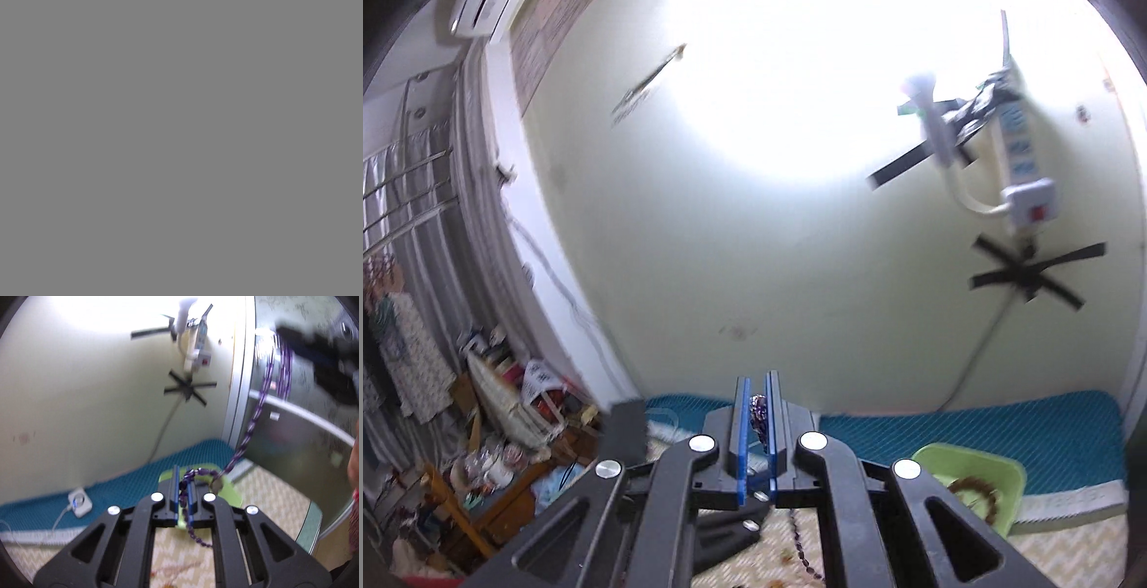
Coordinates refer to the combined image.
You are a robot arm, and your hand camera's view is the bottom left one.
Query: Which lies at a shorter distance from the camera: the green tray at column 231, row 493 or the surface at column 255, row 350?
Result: the green tray at column 231, row 493
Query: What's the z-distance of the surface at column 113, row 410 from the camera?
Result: 0.306 m
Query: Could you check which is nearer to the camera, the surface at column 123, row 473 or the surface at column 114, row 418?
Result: the surface at column 114, row 418
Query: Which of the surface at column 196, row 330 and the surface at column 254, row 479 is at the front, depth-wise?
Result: the surface at column 196, row 330
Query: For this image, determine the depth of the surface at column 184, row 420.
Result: 0.466 m
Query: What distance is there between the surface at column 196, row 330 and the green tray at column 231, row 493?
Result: 0.457 m
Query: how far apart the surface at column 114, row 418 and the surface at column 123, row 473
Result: 0.177 m
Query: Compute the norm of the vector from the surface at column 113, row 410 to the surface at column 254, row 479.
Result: 0.472 m
